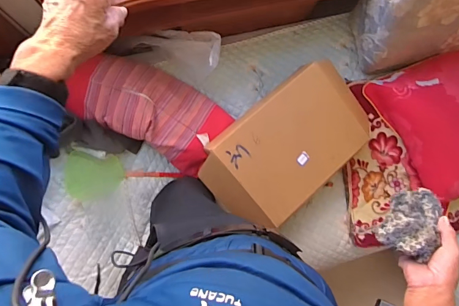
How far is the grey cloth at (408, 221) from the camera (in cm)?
60.8
